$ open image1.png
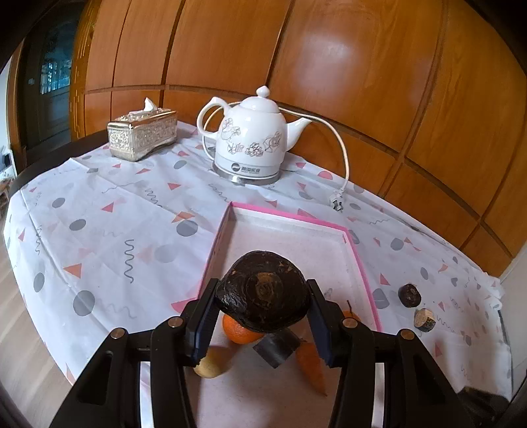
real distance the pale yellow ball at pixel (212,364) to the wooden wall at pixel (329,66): 577 millimeters.
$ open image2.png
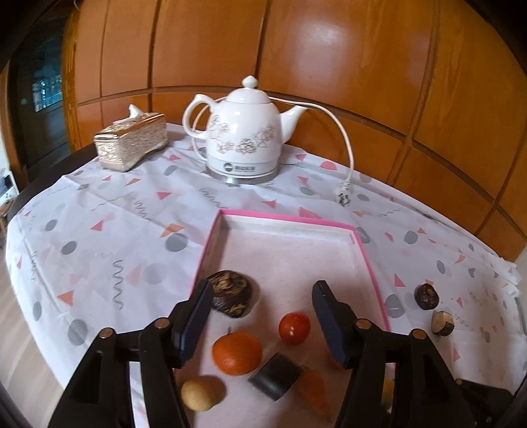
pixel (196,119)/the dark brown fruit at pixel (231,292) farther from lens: Pixel (196,119).
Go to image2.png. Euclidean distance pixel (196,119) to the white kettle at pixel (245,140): 208 millimeters.
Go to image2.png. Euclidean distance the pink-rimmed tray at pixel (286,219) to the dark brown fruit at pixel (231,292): 128 millimeters.
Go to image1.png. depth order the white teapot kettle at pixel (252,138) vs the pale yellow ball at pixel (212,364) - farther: The white teapot kettle.
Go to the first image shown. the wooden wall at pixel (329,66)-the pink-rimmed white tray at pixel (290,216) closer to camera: The pink-rimmed white tray.
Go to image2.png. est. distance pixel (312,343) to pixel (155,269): 187 millimeters.
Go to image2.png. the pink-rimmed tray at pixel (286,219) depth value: 263 millimeters.
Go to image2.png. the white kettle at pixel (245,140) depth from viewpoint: 314 millimeters.
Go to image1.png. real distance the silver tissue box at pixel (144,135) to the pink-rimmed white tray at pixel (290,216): 381 millimeters.
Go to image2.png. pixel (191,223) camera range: 271 millimeters.
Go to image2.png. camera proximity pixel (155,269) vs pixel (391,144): Pixel (155,269).
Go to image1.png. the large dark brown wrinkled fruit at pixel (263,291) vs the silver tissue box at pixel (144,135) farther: The silver tissue box.
